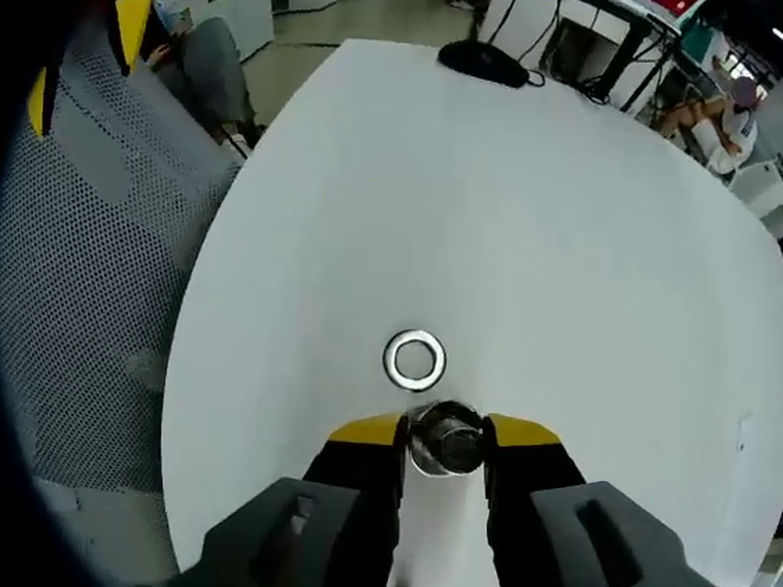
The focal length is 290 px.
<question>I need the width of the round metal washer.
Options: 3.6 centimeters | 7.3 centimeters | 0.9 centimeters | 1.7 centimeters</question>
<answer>3.6 centimeters</answer>
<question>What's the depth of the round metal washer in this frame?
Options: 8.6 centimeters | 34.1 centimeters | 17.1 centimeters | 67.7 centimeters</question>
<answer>17.1 centimeters</answer>
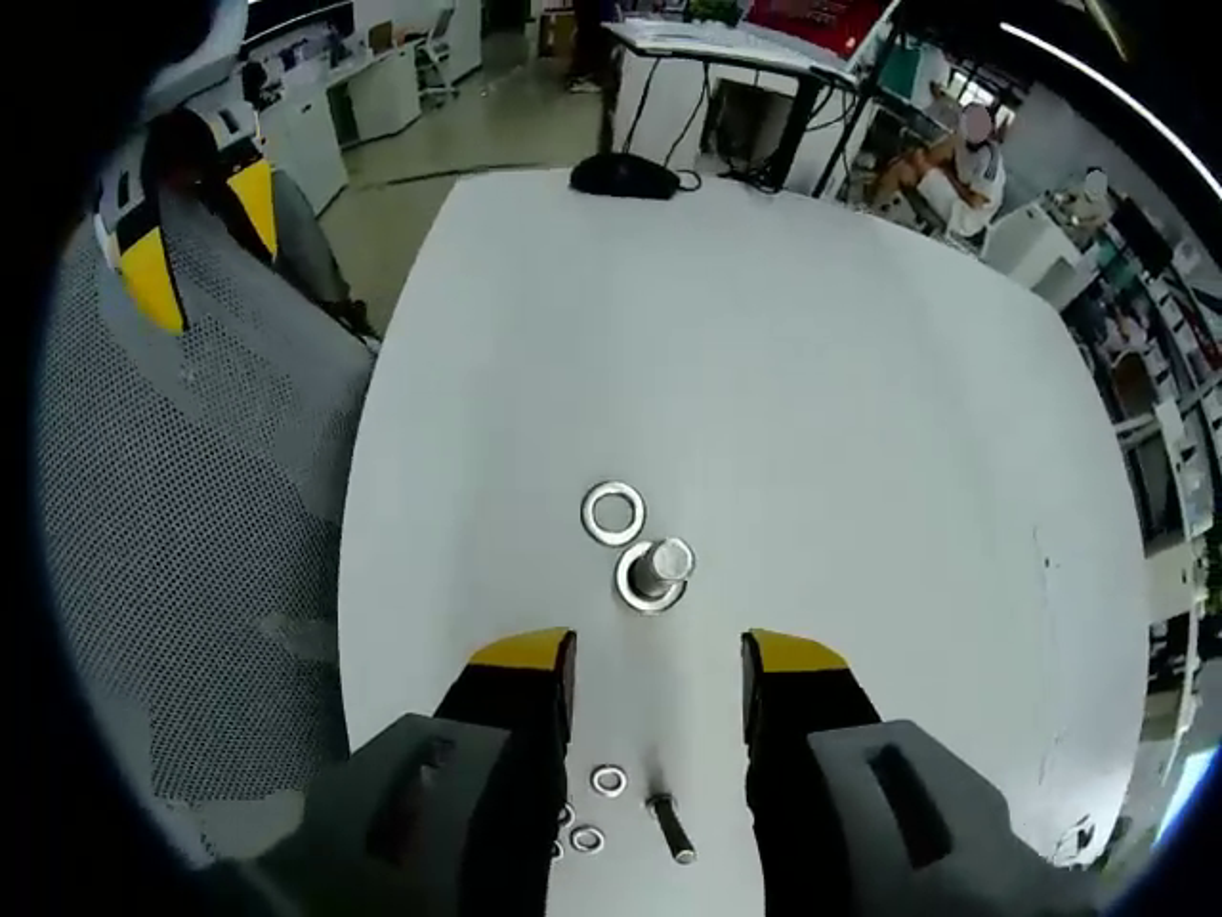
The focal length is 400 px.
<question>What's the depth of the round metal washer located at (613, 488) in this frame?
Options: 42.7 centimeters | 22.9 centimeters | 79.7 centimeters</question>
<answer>22.9 centimeters</answer>
